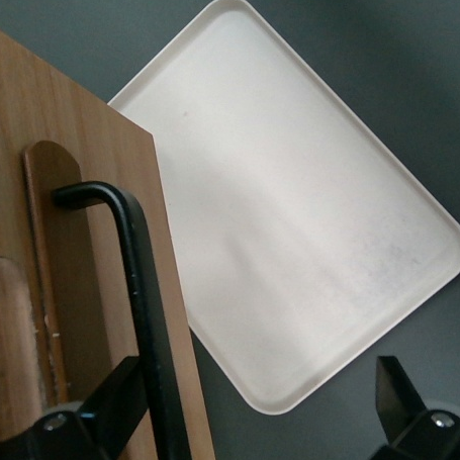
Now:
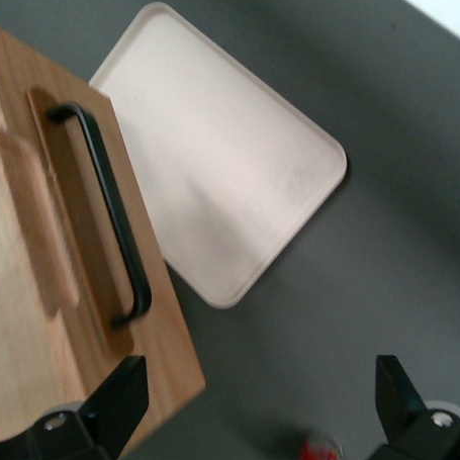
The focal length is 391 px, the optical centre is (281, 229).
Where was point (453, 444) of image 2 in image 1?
on the gripper
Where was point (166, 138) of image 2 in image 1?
[219, 173]
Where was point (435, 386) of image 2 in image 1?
out of view
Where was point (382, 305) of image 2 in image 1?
out of view
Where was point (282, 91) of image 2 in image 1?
[388, 140]
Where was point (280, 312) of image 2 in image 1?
[343, 436]
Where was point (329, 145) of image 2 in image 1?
[445, 225]
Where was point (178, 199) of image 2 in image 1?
[223, 258]
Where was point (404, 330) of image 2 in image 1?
out of view
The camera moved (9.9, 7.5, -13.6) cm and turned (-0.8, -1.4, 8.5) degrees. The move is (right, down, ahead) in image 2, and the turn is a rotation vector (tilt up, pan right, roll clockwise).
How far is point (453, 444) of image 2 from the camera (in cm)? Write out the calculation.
Same point in image 1: it moves with the camera, so can't triangulate
Estimated depth ≈ 8.6 cm
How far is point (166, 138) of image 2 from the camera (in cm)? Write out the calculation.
Same point in image 1: (219, 173)
Lens distortion: small
Without the rotation = (219, 173) rotated by (0.8, 1.4, -8.5) degrees = (221, 177)
Shift in x = 221 - 166 = 55 px
Pixels from centre = 221 - 281 = -60 px
Depth = (focal length × move right - pixels from centre × move ahead) / shift = (391 × 9.9 - (-60) × (-13.6)) / 55 = (3870.9 - 816) / 55 = 3054.9 / 55 = 55.5 cm
